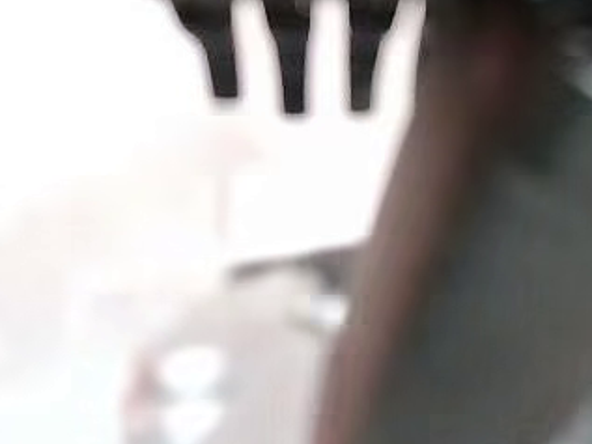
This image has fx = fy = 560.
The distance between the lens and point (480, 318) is 68 millimetres.
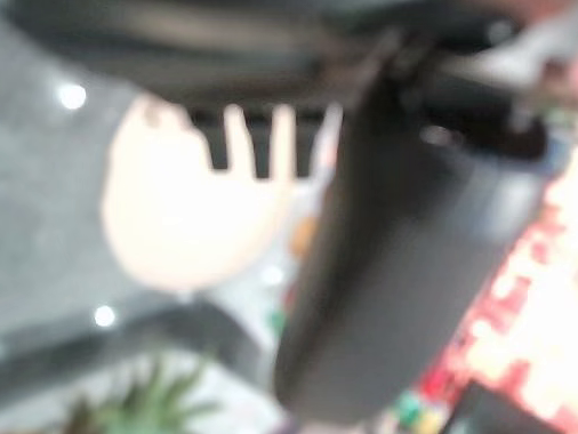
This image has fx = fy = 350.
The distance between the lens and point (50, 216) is 473 millimetres.
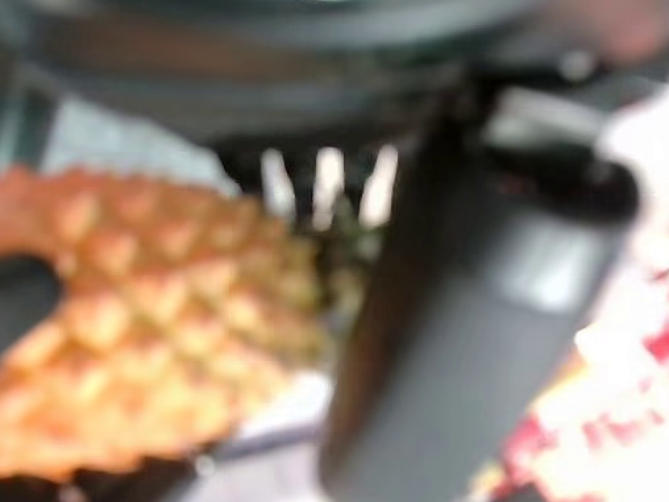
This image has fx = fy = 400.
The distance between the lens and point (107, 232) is 116 millimetres.
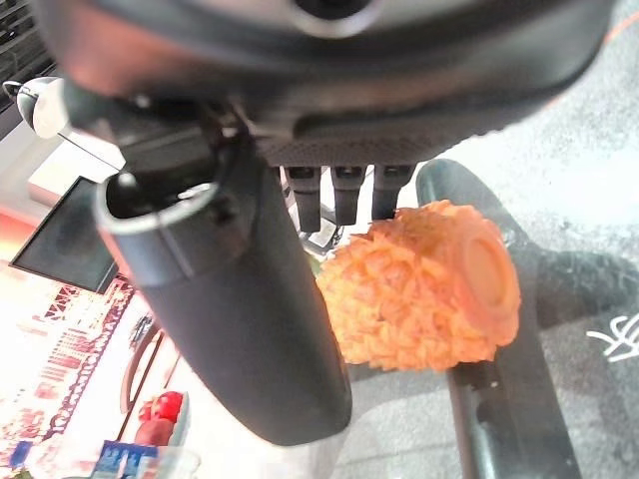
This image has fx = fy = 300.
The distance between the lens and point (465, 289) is 113 millimetres.
